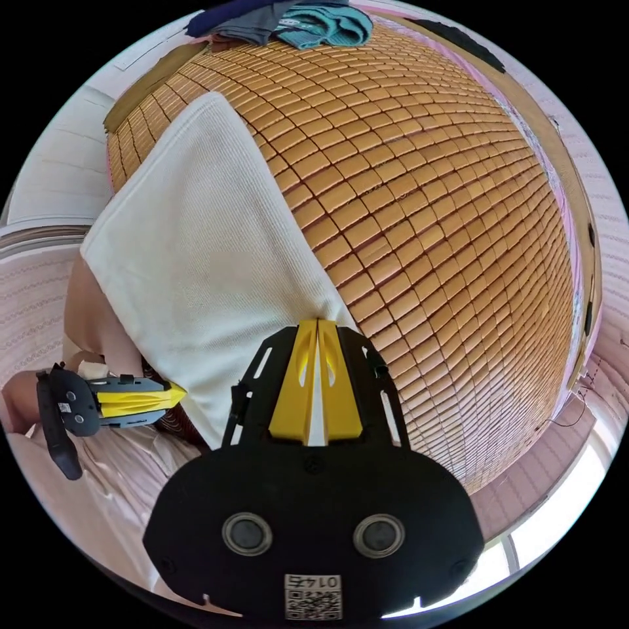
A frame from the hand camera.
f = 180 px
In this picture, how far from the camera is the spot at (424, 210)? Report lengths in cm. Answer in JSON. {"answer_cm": 17.7}
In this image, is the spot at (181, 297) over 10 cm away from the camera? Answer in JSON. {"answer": true}
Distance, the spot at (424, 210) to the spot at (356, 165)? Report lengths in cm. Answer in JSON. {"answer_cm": 9.8}
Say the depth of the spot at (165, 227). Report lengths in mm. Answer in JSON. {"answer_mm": 152}
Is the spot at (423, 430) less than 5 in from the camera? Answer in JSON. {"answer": false}
